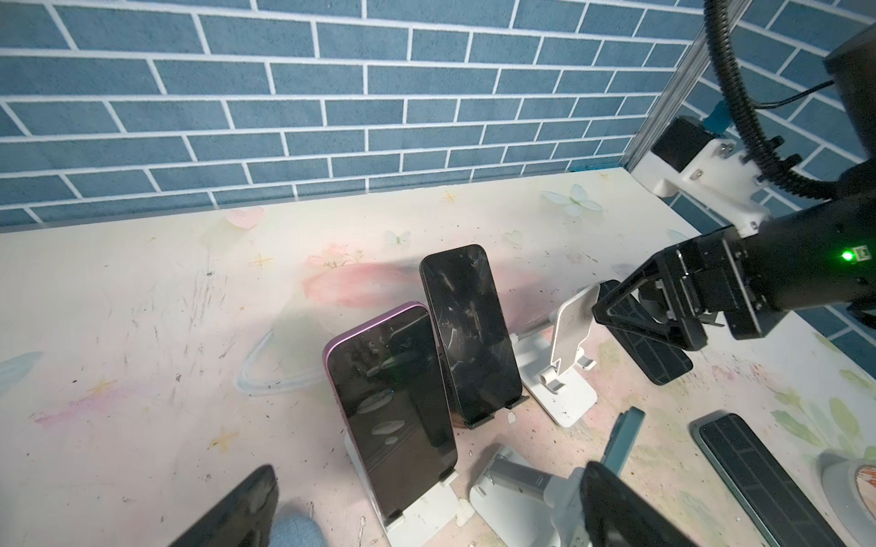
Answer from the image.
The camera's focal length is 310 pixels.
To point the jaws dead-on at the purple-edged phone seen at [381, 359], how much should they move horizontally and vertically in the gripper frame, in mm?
25 mm left and 28 mm down
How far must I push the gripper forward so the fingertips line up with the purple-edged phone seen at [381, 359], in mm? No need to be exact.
92 mm
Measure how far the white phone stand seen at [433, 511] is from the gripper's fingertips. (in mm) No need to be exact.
222 mm
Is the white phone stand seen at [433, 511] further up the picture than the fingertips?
no
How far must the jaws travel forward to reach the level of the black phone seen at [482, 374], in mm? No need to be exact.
164 mm
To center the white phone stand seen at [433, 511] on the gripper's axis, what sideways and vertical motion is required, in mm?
9 mm right and 195 mm down
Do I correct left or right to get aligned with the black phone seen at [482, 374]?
right
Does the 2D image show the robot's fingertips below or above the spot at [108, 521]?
above
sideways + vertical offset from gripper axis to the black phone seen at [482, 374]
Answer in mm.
55 mm right and 100 mm down
